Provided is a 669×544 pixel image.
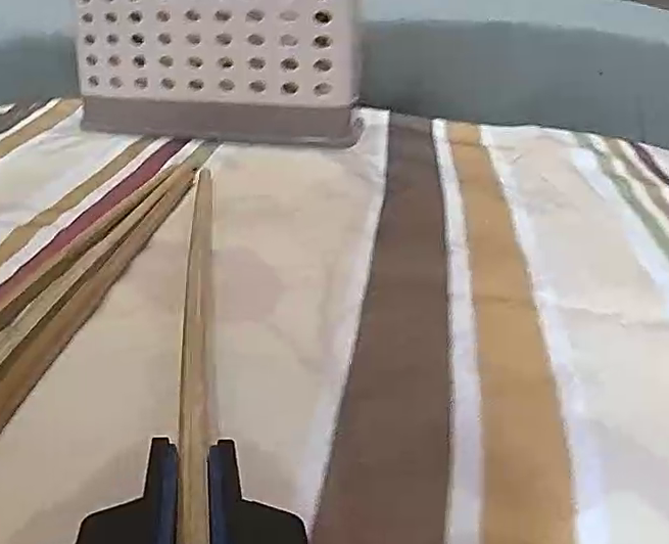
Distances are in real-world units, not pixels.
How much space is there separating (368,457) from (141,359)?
0.074 m

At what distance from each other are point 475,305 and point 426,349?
0.115 ft

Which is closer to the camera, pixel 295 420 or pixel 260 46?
pixel 295 420

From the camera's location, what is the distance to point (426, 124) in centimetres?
42.2

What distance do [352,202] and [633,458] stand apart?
0.583 ft

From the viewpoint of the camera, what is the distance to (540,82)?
485 millimetres

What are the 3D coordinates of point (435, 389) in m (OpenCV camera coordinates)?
(0.030, 0.033, 0.178)

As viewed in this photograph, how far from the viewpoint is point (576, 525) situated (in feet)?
0.444

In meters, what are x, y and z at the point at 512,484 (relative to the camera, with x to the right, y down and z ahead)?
(0.046, 0.051, 0.146)

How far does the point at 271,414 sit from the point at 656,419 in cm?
11.6

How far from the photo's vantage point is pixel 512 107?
19.59 inches

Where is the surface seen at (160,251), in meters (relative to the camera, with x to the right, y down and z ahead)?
(-0.068, -0.008, 0.240)

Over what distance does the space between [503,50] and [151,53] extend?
28.0 cm

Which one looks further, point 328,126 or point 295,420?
point 328,126

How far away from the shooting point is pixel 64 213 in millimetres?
270

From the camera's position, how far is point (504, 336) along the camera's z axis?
0.203m

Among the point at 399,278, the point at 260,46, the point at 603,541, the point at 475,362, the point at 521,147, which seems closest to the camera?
the point at 603,541

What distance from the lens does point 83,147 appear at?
357 mm

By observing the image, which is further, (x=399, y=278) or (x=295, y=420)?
(x=399, y=278)

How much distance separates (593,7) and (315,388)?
1.560 feet

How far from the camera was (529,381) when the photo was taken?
0.600ft

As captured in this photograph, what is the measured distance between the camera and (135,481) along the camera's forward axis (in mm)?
137

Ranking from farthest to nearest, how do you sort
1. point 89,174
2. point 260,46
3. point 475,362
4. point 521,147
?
point 521,147 > point 260,46 > point 89,174 > point 475,362
